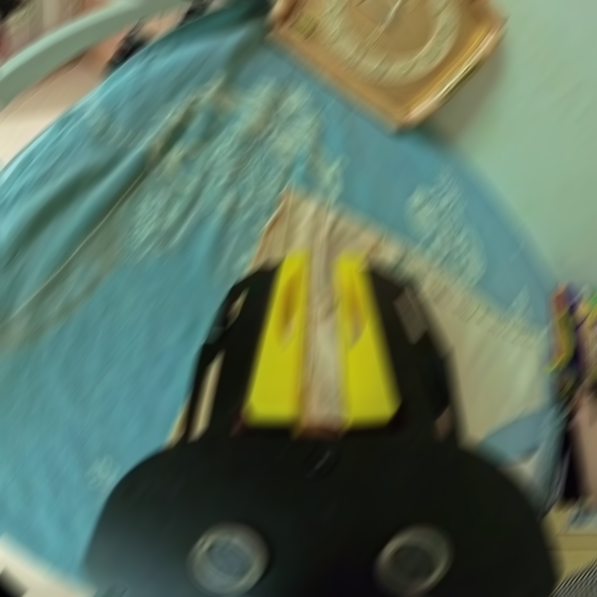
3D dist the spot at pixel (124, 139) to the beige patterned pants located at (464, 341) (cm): 53.2
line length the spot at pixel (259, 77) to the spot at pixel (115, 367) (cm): 40.5
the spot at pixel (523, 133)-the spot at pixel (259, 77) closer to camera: spot at pixel (259, 77)
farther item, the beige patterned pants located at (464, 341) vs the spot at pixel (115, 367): beige patterned pants located at (464, 341)
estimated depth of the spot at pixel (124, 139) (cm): 19.9
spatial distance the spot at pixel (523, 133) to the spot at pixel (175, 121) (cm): 74.8
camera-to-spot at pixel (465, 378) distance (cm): 34.7
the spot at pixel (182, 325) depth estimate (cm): 20.6
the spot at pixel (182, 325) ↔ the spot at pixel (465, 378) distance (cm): 40.0
